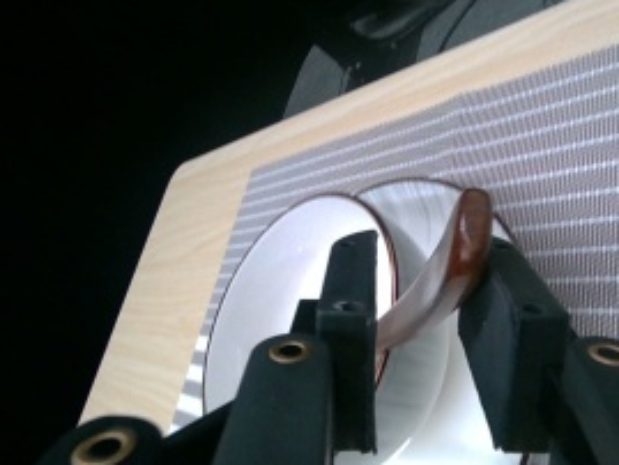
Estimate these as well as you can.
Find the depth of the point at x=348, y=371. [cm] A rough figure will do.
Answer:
Its depth is about 8 cm.
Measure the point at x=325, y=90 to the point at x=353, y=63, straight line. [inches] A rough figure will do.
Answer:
Just about 5 in.
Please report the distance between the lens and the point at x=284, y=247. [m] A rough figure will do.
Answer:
0.23 m from the camera.
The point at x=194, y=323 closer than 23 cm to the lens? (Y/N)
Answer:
N
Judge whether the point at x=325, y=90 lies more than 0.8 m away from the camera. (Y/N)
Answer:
Y
